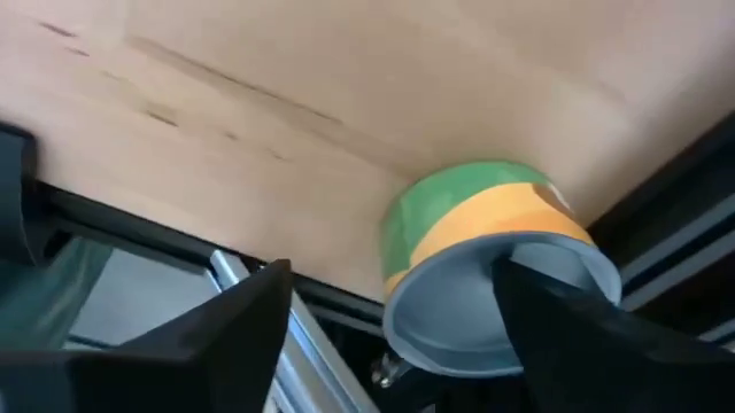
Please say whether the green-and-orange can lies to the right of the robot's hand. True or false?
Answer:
true
